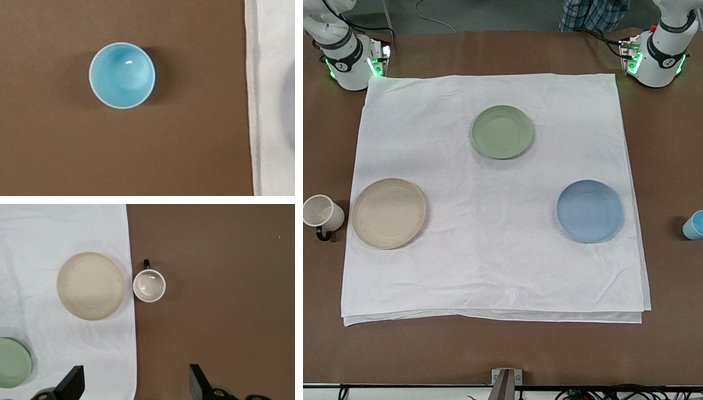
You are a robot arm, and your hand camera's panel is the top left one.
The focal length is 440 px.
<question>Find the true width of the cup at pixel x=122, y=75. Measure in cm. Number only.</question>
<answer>8.4</answer>
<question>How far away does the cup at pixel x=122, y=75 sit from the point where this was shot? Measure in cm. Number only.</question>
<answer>58.0</answer>
